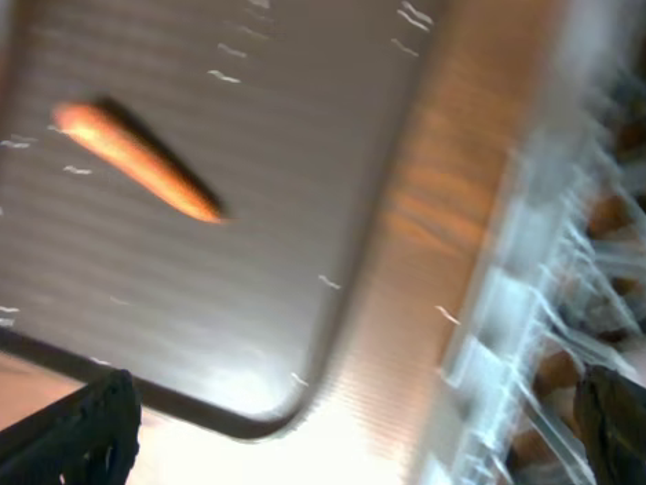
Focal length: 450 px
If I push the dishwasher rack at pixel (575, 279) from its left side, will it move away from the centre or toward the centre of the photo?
away from the centre
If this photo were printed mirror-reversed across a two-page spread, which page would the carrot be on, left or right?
right
